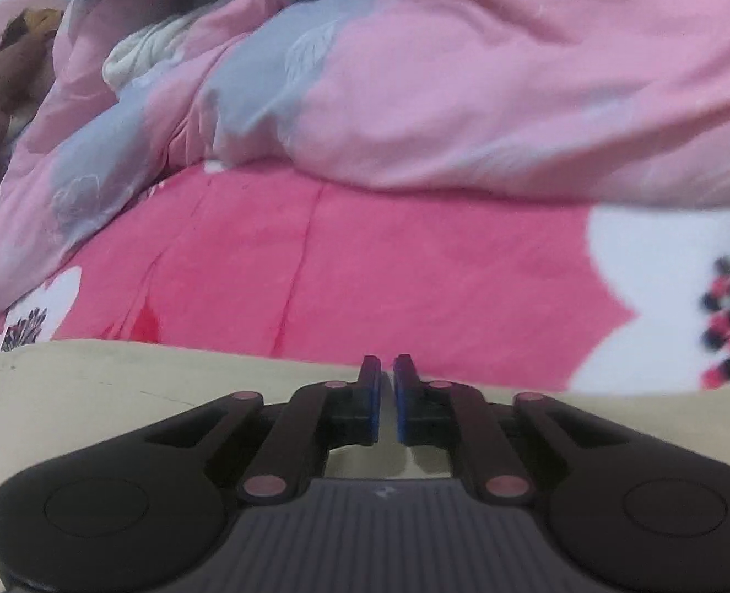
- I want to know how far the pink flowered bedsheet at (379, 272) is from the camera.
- around 0.199 metres
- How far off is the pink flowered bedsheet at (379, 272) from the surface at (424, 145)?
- around 0.075 metres
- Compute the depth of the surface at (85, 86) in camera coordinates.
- around 0.449 metres
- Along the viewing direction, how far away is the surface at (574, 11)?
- around 0.181 metres
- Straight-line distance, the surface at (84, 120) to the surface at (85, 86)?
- around 0.054 metres
